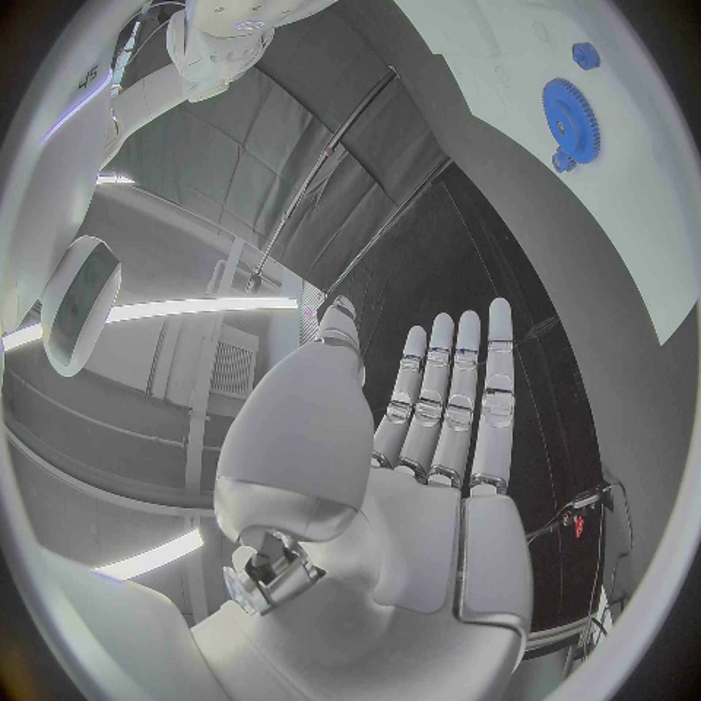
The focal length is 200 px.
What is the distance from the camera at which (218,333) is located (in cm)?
164.6

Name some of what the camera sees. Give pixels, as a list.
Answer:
- board (495, 60)

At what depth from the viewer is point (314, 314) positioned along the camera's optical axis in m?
1.412

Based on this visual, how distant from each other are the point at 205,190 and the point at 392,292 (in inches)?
40.47

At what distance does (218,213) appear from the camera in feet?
2.530

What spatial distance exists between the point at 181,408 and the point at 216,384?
42.6cm

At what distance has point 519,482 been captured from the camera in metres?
0.532

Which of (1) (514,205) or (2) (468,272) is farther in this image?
(2) (468,272)

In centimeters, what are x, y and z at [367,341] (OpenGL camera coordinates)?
(6.5, 4.7, -101.4)

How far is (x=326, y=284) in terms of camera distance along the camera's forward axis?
1.313 meters

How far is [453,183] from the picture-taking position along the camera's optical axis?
76.4cm

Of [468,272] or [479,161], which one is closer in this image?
[479,161]

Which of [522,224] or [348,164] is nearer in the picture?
[522,224]

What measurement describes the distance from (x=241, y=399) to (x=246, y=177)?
4.818 ft

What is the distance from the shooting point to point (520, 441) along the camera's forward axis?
0.559 metres

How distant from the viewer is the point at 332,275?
1269 millimetres

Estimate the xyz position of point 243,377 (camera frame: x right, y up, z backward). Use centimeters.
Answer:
(-104.9, -18.8, -170.7)

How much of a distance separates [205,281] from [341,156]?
2.022 meters
